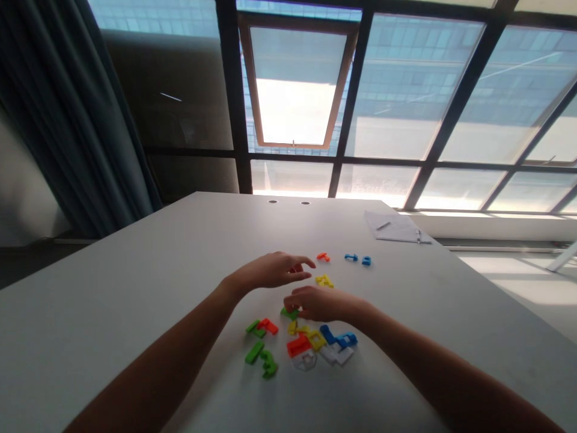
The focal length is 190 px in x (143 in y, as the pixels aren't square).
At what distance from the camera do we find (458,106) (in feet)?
4.16

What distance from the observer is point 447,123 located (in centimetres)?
134.3

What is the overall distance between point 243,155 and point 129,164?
84.8 cm

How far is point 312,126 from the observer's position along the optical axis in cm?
176.1

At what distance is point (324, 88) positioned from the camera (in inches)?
59.01

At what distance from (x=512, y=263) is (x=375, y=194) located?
1.60 meters

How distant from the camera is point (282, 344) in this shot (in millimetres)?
343

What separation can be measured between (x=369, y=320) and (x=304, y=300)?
0.11 m

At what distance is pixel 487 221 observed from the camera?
171.5 cm

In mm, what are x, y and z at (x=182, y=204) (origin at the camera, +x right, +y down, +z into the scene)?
(-513, -78, 949)

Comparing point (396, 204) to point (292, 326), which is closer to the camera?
point (292, 326)

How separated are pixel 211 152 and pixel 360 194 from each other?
58.19 inches

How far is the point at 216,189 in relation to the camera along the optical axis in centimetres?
184.3

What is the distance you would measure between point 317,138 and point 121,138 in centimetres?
158.2

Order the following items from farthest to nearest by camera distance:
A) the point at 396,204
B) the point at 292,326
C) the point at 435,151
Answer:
the point at 396,204 > the point at 435,151 > the point at 292,326

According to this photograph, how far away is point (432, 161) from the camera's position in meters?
1.53

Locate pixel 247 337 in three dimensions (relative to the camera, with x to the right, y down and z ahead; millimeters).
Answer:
(-75, 299, 355)

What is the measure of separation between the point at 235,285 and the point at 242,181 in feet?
5.25

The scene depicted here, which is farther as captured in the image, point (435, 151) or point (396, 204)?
point (396, 204)

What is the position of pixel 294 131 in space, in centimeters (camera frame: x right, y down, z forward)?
(5.7, -109.7, 182.4)

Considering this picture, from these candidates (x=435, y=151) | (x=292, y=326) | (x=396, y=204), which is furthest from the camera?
(x=396, y=204)

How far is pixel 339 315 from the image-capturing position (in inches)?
12.07
